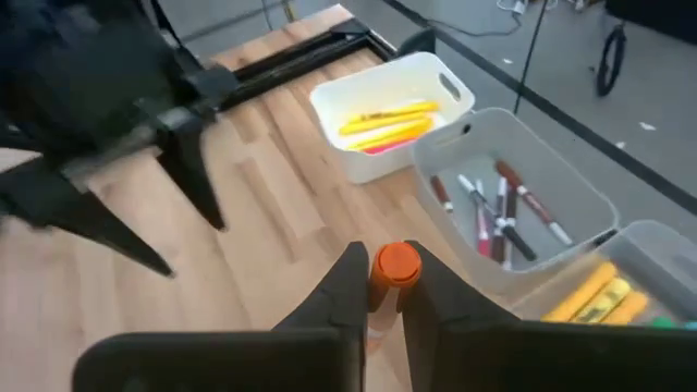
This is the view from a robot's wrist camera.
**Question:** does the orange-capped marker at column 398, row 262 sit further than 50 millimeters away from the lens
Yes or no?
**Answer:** yes

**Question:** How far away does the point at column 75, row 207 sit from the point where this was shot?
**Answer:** around 186 millimeters

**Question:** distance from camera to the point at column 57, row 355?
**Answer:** around 409 millimeters

